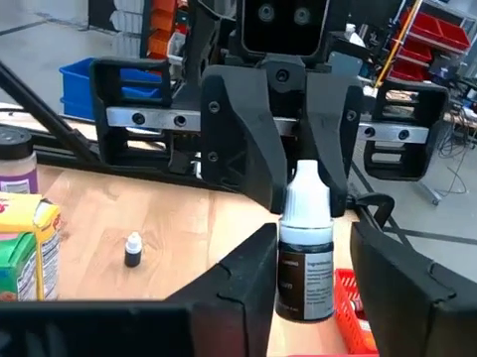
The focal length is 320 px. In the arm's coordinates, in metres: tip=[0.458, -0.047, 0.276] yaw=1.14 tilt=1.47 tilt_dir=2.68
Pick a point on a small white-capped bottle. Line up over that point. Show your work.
Small white-capped bottle: at (305, 247)
Spot straight below the gripper: (312, 234)
Offset right in the image ≈ -0.004 m
Offset up in the image ≈ -0.012 m
Image right, in the arm's axes = (cos(yaw), sin(yaw)) = (cos(1.14), sin(1.14)) = (0.418, 0.909)
Image up, in the arm's axes = (-sin(yaw), cos(yaw)) = (-0.909, 0.418)
Move = offset right × image right + offset up × image up = -0.004 × (0.418, 0.909) + (-0.012) × (-0.909, 0.418) = (0.009, -0.009) m
Goal = tip + move = (0.458, -0.047) + (0.009, -0.009) = (0.467, -0.056) m
Length of the move = √(0.009² + (-0.009)²) = 0.013 m
Lined up to begin with (within 0.02 m)? 0.013 < 0.02, so yes
